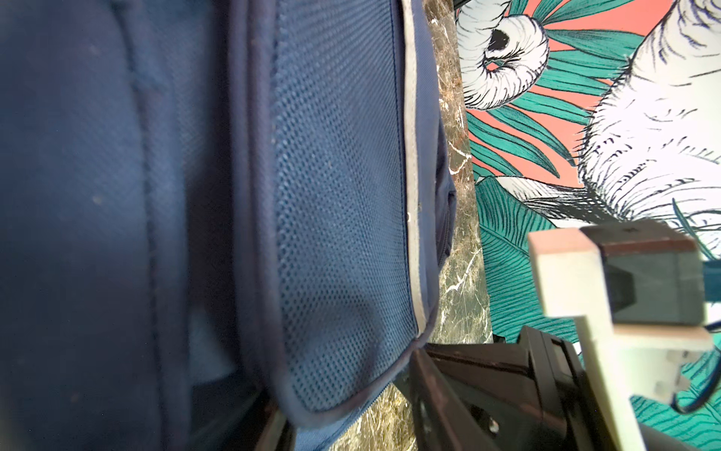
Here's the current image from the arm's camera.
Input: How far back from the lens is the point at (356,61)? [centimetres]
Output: 8.0 cm.
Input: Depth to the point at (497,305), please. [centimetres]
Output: 58.7 cm.
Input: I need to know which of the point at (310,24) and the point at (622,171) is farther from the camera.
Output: The point at (622,171).
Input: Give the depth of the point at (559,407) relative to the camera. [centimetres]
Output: 10.3 cm.
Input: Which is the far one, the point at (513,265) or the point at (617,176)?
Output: The point at (513,265).
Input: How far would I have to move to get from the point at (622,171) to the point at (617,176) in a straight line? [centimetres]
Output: 0.8 cm.
